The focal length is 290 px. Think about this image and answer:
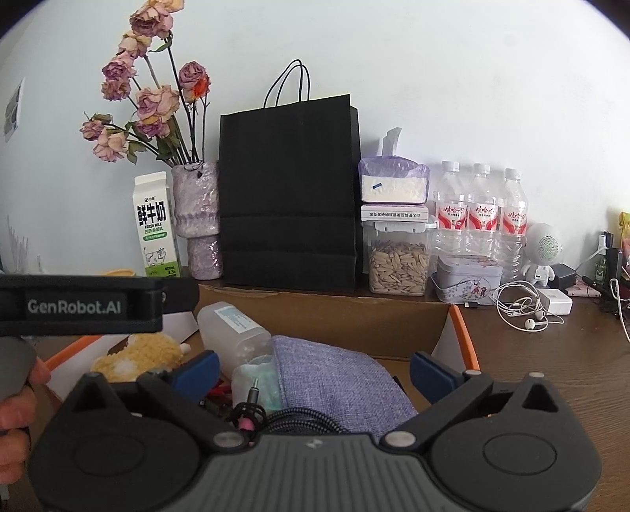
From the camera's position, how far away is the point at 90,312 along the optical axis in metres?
0.073

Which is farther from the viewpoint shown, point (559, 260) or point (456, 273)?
point (559, 260)

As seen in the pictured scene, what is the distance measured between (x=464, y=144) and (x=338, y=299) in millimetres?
405

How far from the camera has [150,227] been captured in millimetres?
501

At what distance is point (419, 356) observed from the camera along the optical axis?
124mm

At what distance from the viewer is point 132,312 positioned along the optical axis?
8.7cm

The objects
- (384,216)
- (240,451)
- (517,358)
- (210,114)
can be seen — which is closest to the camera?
(240,451)

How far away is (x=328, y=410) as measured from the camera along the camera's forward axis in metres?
0.168

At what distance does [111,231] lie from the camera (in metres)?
0.769

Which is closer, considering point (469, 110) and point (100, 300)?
point (100, 300)

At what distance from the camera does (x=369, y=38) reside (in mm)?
416

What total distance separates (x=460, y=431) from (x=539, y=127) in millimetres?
625

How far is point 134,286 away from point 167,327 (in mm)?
267

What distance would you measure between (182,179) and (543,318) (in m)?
0.674

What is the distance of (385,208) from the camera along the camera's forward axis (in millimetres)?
394

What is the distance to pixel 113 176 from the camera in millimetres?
696

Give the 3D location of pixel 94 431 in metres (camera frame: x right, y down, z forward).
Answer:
(-0.051, 0.034, 0.046)

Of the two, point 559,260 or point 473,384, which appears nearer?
point 473,384

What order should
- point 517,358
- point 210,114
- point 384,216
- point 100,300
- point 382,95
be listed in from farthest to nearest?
point 210,114
point 382,95
point 384,216
point 517,358
point 100,300

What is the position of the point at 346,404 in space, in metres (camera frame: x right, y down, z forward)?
(0.020, 0.078, 0.176)

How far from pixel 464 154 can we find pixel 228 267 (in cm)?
50.3

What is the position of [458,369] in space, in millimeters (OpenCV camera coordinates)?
(109, 65, 198)

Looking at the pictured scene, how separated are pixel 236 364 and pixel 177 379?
0.151 metres
